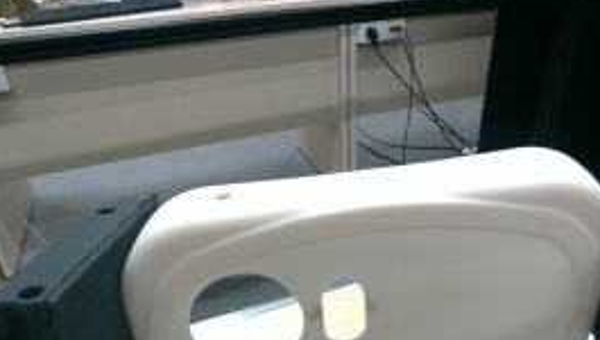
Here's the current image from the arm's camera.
Estimate how far from the lens the spot at pixel (324, 7) is.
The camera is 3.6ft from the spot at pixel (324, 7).

Let me know the depth of the spot at pixel (349, 87).
5.5ft or so.

Pick the farther one: the spot at pixel (245, 153) or the spot at pixel (476, 57).
I'd go with the spot at pixel (245, 153).

